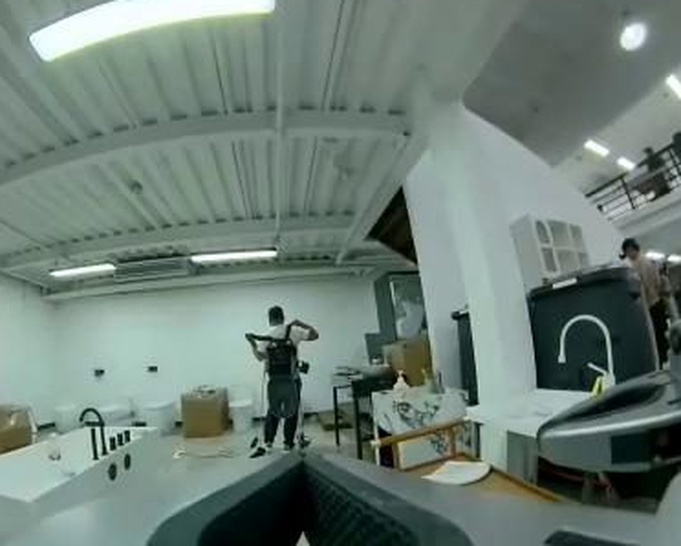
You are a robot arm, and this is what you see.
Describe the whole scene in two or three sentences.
This is a large indoor space with white walls and a white ribbed ceiling, holding bathroom fixtures, cardboard boxes and tables. A person wearing a dark backpack-like rig stands near the back wall, facing away from the camera. Another person is at the right, and dark gripper parts fill the bottom edge.
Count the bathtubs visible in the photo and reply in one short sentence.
There is one bathtub visible.
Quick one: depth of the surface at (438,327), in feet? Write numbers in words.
seven feet
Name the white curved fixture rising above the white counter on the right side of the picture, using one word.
Faucet
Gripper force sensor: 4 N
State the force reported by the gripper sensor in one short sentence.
The gripper force sensor reads 4 N.
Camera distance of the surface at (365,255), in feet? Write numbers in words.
sixteen feet
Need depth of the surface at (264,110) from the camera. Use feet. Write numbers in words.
six feet
